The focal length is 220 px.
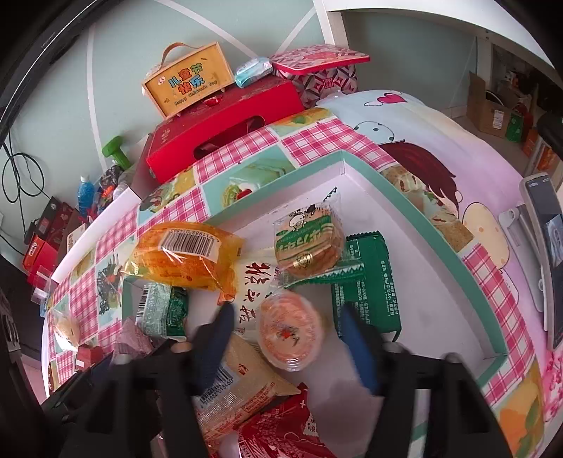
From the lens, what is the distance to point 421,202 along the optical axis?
0.17 metres

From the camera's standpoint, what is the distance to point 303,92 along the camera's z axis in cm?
40.7

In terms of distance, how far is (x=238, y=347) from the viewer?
0.416 feet

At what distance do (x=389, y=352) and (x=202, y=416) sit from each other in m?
0.12

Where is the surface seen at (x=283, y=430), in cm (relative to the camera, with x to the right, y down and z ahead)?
(-0.1, 10.7, 9.5)

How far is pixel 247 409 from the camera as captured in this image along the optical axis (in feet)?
0.35

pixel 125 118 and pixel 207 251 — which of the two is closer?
pixel 207 251

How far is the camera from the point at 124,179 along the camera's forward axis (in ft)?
1.27

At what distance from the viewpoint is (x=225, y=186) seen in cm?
25.9

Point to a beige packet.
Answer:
(242, 391)

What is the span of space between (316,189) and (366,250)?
0.330 feet

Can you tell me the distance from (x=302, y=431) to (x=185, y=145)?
1.480 ft

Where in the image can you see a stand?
[523, 253]

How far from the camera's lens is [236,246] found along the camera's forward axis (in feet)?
0.60

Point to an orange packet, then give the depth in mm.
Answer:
(187, 257), 150 mm

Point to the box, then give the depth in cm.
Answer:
(422,226), 14.0 cm

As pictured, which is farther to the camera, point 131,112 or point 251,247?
point 131,112

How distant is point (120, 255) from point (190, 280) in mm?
205

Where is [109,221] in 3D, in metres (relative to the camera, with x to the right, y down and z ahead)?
(-0.352, -0.054, 0.326)

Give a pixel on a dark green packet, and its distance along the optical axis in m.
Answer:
(366, 278), 0.130 m

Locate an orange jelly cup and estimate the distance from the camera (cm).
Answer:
[290,328], 12.9 cm

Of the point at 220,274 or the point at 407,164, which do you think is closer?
the point at 220,274

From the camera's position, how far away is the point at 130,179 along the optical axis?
394 mm
